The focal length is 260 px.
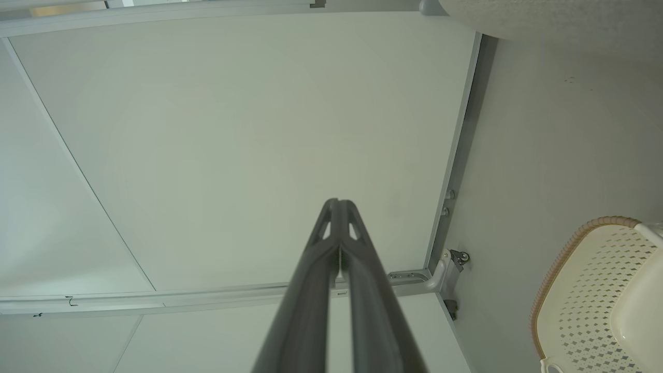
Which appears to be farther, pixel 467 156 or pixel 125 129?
pixel 467 156

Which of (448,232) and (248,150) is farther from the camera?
(448,232)

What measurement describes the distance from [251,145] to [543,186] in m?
0.76

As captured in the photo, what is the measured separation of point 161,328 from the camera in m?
0.94

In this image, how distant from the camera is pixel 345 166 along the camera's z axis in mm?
819

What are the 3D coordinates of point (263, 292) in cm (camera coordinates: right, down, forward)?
(-27.8, 44.3, 105.0)

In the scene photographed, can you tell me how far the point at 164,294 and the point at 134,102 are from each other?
82.9 centimetres

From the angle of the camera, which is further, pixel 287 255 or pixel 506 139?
pixel 287 255

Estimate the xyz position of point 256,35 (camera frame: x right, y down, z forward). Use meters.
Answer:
(-0.185, -0.371, 0.618)

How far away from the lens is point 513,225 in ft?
2.19

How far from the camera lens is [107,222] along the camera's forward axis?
876 mm

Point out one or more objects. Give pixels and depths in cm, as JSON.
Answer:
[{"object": "basket", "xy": [596, 295], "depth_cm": 38.1}]

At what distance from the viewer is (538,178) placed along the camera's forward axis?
57.8 centimetres

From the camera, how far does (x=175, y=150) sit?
0.76 m

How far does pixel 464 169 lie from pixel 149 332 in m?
1.29

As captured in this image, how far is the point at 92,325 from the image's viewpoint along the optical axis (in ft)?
3.10

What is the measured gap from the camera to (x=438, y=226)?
3.328 feet

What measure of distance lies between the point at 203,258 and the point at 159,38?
0.77 metres
